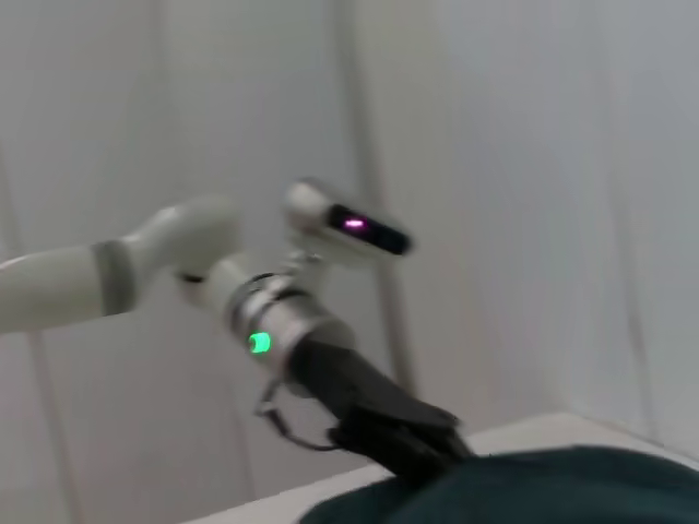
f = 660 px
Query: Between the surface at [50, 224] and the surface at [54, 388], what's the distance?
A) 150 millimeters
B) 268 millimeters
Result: B
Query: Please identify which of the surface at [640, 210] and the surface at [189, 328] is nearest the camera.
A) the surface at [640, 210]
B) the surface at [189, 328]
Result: A
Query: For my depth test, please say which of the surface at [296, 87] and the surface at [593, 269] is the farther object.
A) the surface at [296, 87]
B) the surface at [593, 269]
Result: A
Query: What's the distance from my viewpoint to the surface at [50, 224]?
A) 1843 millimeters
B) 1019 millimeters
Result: B
